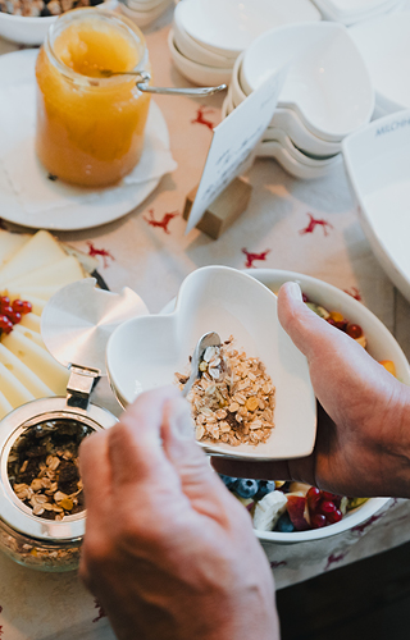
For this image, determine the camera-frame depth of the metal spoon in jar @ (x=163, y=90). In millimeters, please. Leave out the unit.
564
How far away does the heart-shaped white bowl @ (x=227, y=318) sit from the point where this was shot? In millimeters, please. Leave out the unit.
523
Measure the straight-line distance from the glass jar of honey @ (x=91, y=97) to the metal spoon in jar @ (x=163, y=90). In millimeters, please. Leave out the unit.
51
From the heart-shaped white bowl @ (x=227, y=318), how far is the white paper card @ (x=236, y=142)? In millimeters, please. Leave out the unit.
128
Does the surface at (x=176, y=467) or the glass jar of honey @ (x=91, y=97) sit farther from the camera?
glass jar of honey @ (x=91, y=97)
